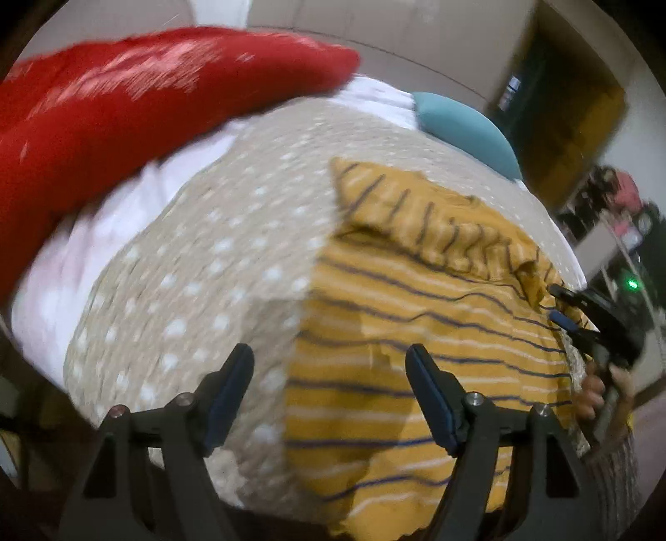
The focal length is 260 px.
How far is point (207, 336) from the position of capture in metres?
0.175

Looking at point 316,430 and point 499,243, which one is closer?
point 316,430

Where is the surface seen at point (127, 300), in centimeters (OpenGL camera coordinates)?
(-17.5, -1.9, -16.9)

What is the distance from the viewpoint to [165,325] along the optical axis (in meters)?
0.169

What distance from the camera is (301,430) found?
144 millimetres

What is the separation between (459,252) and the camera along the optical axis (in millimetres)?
296

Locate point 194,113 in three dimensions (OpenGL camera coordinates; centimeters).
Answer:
(-20.6, 25.1, -28.7)

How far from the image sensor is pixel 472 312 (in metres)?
0.246

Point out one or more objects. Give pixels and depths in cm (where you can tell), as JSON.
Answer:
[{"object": "beige quilt", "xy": [200, 266], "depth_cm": 20.8}, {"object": "dark doorway", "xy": [557, 112]}, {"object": "red pillow", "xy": [124, 100]}, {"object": "white sheet", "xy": [84, 250]}]

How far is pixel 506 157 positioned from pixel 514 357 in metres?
0.740

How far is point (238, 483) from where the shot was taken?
128 mm

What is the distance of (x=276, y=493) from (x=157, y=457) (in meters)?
0.092

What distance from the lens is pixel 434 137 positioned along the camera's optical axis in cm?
66.7

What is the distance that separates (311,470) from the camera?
5.16 inches

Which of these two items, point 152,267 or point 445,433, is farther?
point 152,267

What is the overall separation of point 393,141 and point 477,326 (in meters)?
0.434

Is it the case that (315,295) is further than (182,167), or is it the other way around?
(182,167)

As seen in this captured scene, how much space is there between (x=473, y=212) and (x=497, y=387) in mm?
267
